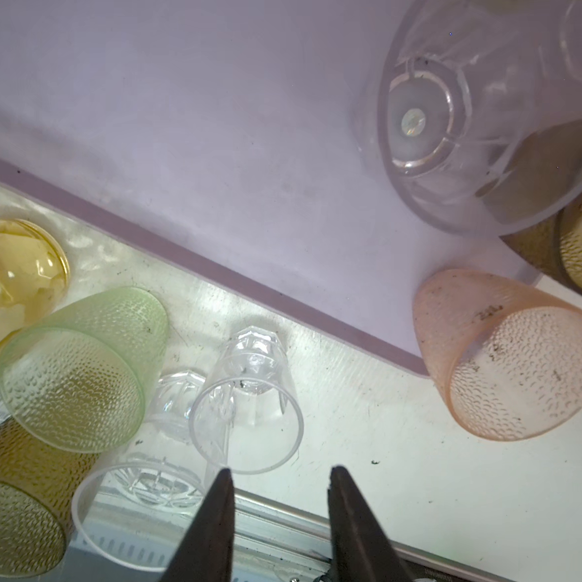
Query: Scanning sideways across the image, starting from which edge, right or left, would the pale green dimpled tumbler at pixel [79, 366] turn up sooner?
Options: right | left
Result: left
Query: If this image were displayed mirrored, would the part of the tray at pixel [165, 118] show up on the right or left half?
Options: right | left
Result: right
